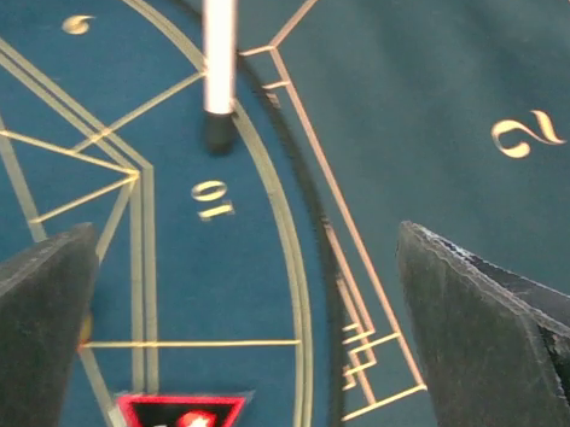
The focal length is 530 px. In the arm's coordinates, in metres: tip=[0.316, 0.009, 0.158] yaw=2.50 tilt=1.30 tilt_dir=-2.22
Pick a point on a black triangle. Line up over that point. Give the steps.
Black triangle: at (158, 413)
Spot straight below the gripper: (240, 346)
Error right in the picture ≈ -0.039 m
Error up in the picture ≈ -0.032 m
Picture right, in the arm's axes = (cos(yaw), sin(yaw)) = (cos(2.50), sin(2.50)) = (-0.801, 0.598)
Picture up, in the arm's axes = (-sin(yaw), cos(yaw)) = (-0.598, -0.801)
Move = error right · picture right + error up · picture up = -0.039 · (-0.801, 0.598) + (-0.032) · (-0.598, -0.801) = (0.050, 0.002) m
New position = tip + move = (0.316, 0.009) + (0.050, 0.002) = (0.366, 0.011) m
Length of the move = √(0.050² + 0.002²) = 0.050 m
Lined up before the move (within 0.02 m)? 0.050 ≥ 0.02, so no
